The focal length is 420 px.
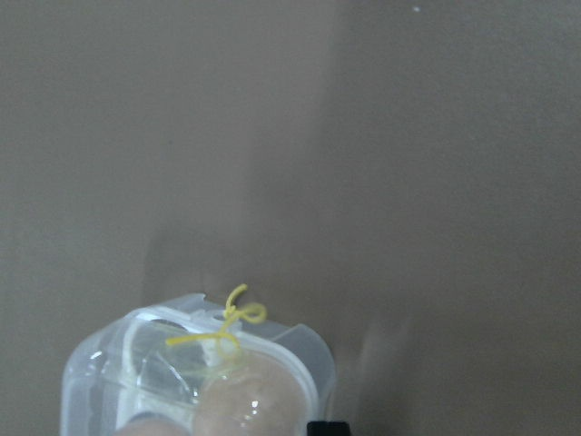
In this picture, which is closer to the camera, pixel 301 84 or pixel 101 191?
pixel 301 84

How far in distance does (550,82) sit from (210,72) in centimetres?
15.2

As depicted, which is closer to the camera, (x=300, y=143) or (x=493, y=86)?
(x=493, y=86)

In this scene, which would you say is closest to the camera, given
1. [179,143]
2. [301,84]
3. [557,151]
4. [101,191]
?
[557,151]

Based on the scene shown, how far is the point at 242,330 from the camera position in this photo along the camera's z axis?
0.185 meters

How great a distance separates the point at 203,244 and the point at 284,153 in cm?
6.7

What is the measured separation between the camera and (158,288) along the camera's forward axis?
0.778 feet

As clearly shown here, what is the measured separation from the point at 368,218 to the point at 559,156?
7.8 cm

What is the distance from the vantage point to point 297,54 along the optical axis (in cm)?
19.6

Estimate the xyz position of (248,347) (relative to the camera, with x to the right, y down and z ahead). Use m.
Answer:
(-0.018, 0.054, 0.172)

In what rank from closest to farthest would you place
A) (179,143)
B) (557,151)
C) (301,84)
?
(557,151)
(301,84)
(179,143)

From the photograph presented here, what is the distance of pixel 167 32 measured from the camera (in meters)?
0.220

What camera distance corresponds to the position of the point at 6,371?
291 mm

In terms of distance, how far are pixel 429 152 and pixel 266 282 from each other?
100 millimetres

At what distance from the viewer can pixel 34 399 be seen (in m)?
0.283

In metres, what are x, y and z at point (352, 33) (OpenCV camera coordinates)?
(0.027, -0.081, 0.186)

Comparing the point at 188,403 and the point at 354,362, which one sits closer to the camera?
the point at 188,403

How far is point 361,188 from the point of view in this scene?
190 mm

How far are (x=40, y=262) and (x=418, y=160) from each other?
24.0 centimetres

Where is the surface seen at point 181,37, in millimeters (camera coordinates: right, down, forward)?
(-57, -93, 217)

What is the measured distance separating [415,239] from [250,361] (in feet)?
0.285

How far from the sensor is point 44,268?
268mm

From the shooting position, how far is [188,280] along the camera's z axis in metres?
0.229
